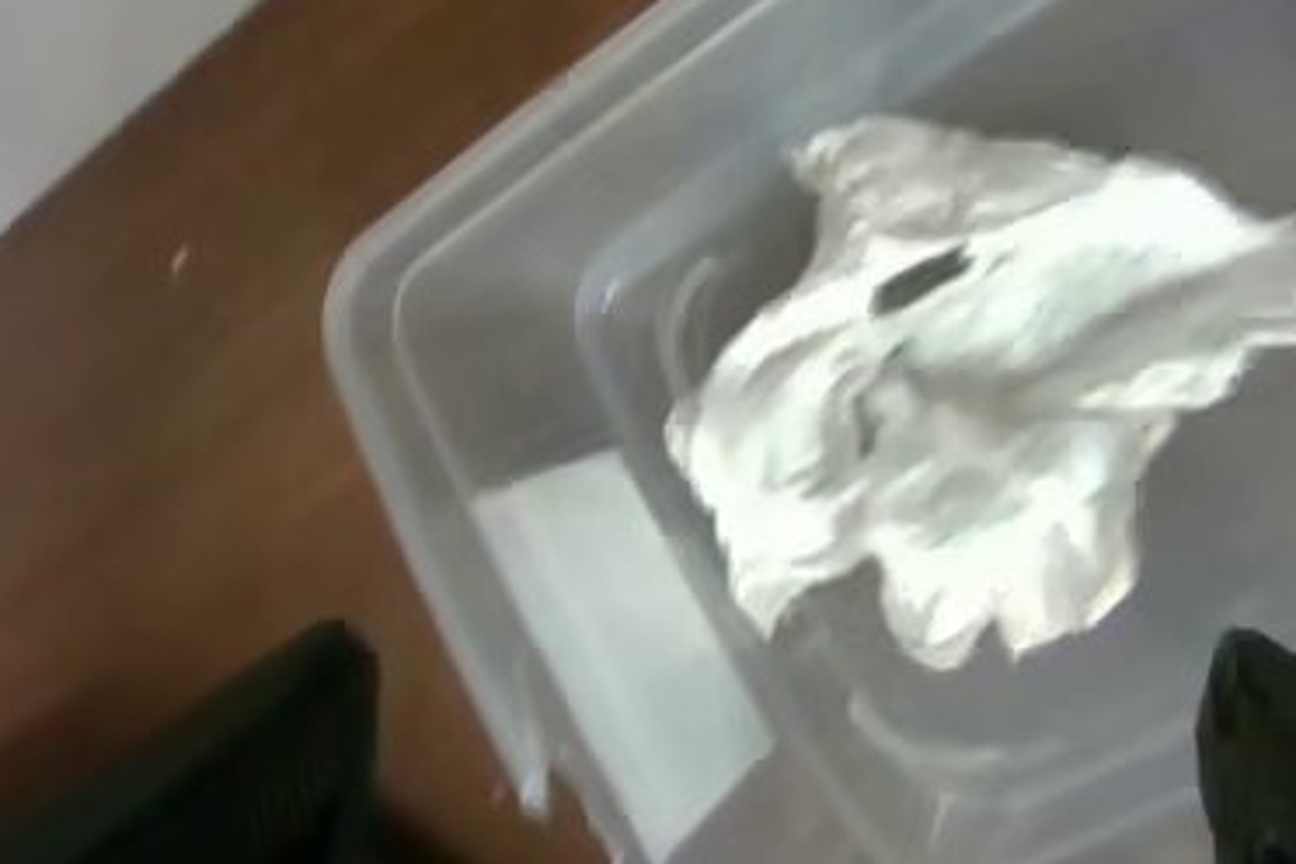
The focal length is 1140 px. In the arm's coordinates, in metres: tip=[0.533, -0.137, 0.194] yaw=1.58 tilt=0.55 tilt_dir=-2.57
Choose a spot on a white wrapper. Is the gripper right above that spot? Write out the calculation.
White wrapper: at (1043, 294)
Spot straight below the gripper: (1009, 455)
Error right in the image ~ 0.006 m
Error up in the image ~ 0.034 m
Image right, in the arm's axes = (cos(yaw), sin(yaw)) = (cos(1.58), sin(1.58)) = (-0.009, 1.000)
Image up, in the arm's axes = (-sin(yaw), cos(yaw)) = (-1.000, -0.009)
Move = error right * image right + error up * image up = 0.006 * (-0.009, 1.000) + 0.034 * (-1.000, -0.009) = (-0.034, 0.006) m
New position = tip + move = (0.533, -0.137) + (-0.034, 0.006) = (0.499, -0.131) m
Length of the move = sqrt((-0.034)**2 + 0.006**2) = 0.035 m
Lined up (within 0.02 m)? 0.035 >= 0.02, so no
